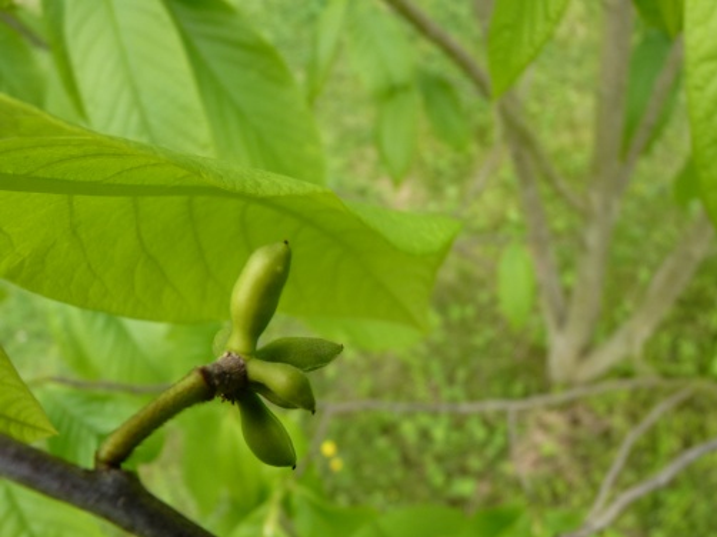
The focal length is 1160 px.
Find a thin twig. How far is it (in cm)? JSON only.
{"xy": [499, 403], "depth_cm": 90.5}
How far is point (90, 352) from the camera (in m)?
0.64
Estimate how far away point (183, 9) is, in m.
0.59
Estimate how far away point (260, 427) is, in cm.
38.0
